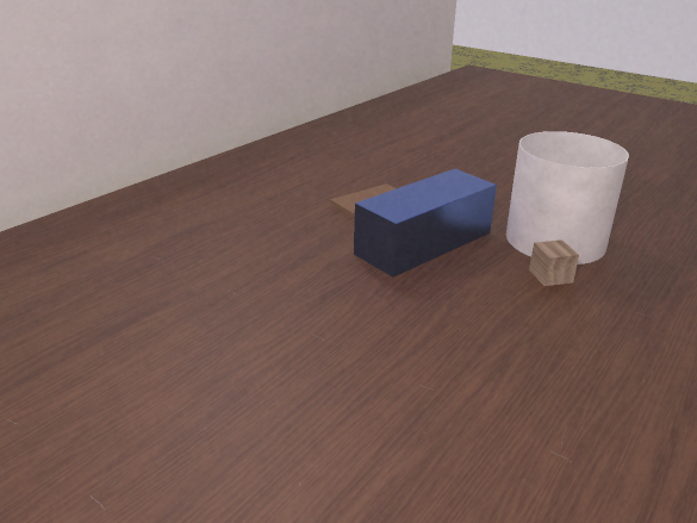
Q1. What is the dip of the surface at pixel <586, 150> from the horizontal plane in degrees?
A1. approximately 90 degrees

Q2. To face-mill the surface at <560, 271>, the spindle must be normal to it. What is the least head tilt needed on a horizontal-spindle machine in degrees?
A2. approximately 0 degrees

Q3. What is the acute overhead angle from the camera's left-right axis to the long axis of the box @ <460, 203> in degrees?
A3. approximately 41 degrees

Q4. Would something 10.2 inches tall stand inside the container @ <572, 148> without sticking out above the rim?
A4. no

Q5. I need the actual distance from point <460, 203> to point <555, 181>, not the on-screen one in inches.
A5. approximately 4.5 inches

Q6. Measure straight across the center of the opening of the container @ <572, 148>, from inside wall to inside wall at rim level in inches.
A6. approximately 5.0 inches

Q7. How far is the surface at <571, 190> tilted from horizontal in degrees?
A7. approximately 90 degrees

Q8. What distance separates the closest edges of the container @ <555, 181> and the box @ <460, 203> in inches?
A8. approximately 0.8 inches

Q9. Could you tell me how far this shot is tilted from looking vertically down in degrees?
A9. approximately 60 degrees

